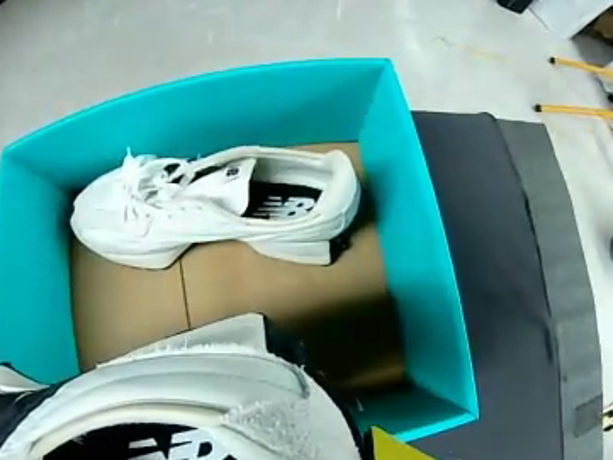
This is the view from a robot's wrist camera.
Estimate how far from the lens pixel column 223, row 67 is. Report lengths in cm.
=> 135.3 cm.
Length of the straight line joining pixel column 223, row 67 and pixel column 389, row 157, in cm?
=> 128.7 cm.
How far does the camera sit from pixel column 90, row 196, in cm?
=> 30.8 cm.
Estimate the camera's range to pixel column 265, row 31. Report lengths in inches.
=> 56.2 in.
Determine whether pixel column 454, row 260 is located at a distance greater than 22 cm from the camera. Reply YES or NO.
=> YES.
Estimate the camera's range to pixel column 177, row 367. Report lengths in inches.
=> 3.0 in.
